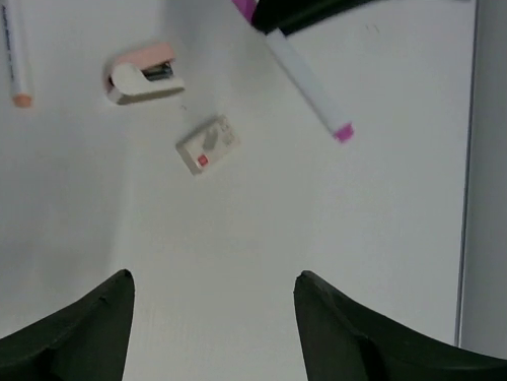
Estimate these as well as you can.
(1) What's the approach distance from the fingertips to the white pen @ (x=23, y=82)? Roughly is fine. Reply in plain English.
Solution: Counting only the direction the gripper points, the white pen @ (x=23, y=82) is ahead of the jaw tips by 192mm.
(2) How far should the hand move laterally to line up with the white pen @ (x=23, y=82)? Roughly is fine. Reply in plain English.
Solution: The sideways correction needed to align the end effector with the white pen @ (x=23, y=82) is 142mm left.
